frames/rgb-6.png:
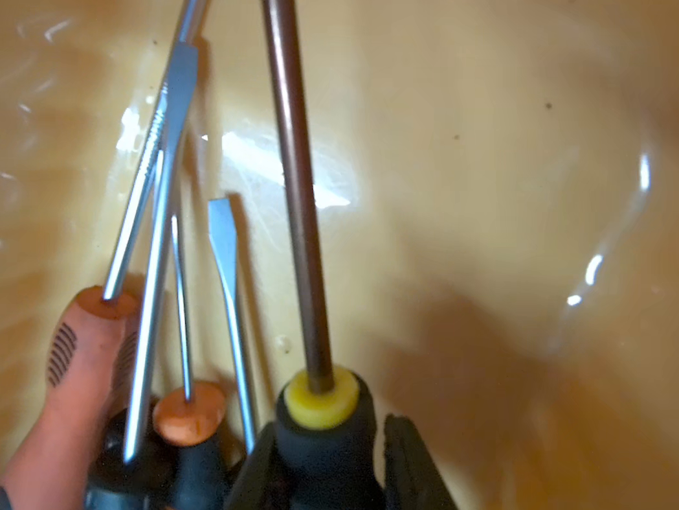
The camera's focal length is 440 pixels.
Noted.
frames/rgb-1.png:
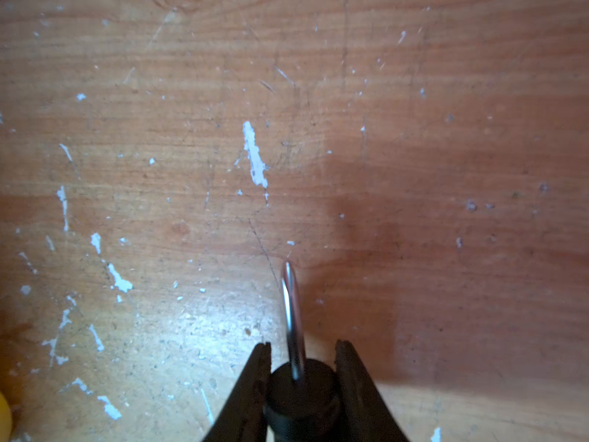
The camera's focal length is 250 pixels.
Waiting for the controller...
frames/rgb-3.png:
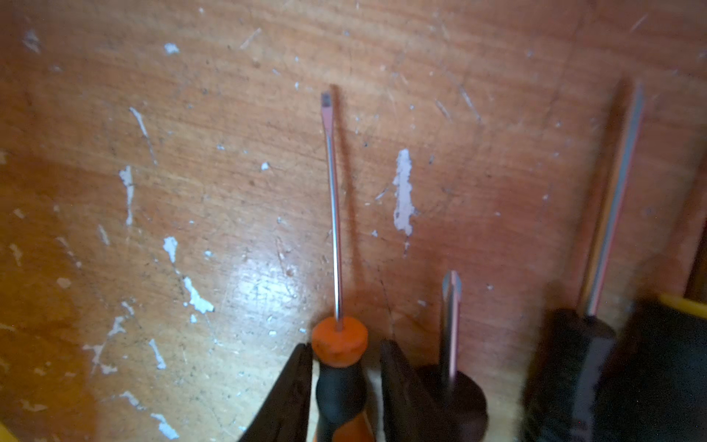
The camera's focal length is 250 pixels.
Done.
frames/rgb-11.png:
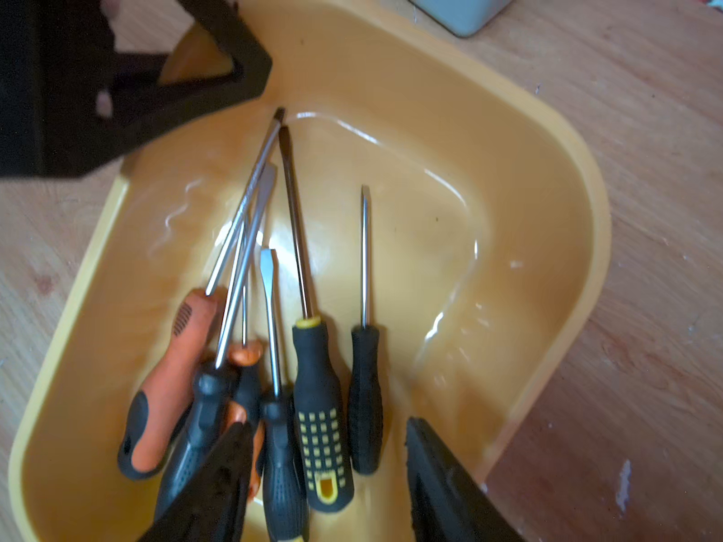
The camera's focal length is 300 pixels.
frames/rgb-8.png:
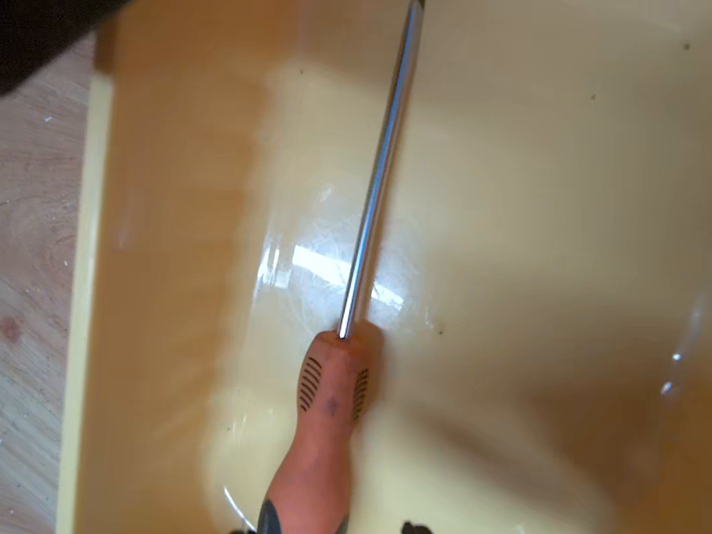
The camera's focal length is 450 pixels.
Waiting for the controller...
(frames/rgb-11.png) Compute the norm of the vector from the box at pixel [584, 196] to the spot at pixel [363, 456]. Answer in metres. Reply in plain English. Roughly 0.144 meters in a straight line.
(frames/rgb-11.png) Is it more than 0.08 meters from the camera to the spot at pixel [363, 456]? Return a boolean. True
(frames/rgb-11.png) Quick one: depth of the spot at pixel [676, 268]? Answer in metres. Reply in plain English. Approximately 0.258 meters.
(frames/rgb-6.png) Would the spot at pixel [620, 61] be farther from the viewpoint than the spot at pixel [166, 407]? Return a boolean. False
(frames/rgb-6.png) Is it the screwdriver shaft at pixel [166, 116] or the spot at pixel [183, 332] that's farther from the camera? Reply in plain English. The spot at pixel [183, 332] is the farther one.
